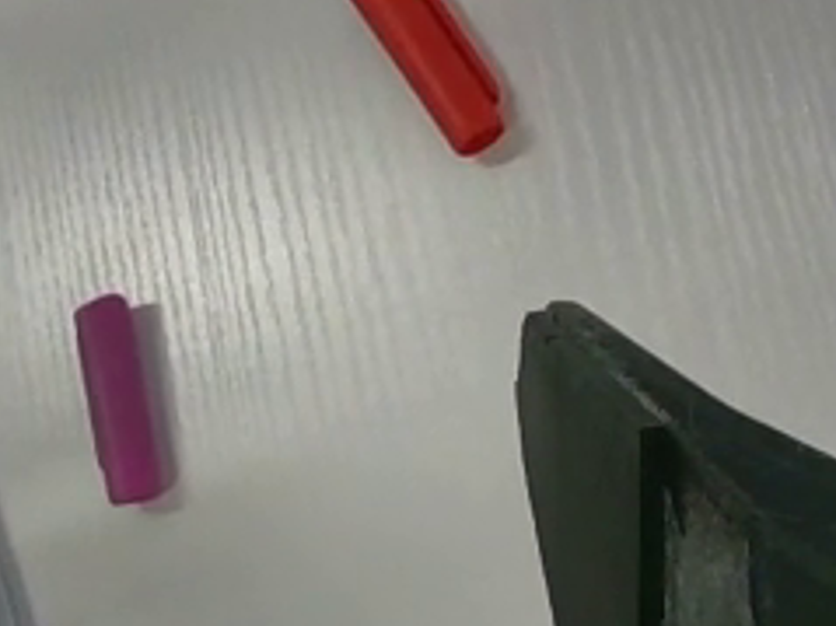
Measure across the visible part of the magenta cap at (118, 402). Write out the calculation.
True size ≈ 4.2 cm
Edge pixels: (96, 297), (140, 502)
Size in pixels = √((140 - 96)² + (502 - 297)²) = 210 px
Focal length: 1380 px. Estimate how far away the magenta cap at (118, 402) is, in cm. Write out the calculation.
Depth = focal length × true size / size in pixels = 1380 × 4.2 / 210 = 27.6 cm
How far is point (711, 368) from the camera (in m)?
0.24
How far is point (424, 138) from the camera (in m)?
0.27
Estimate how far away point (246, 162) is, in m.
0.29
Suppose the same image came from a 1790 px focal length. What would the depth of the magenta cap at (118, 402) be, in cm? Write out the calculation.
Depth = focal length × true size / size in pixels = 1790 × 4.2 / 210 = 35.8 cm
